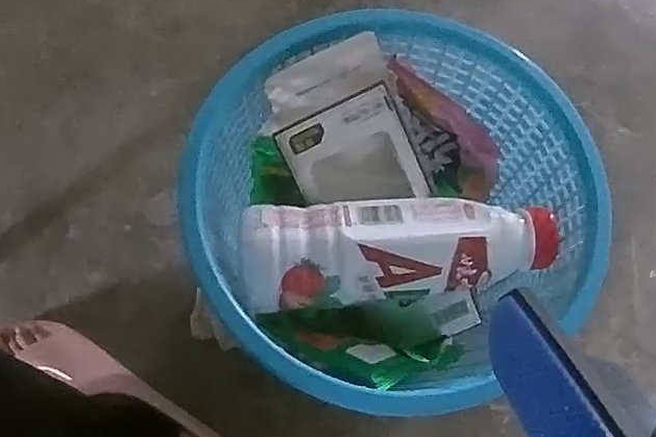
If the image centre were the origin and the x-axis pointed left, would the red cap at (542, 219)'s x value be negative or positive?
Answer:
negative
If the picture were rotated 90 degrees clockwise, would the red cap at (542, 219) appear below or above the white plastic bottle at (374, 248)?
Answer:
below
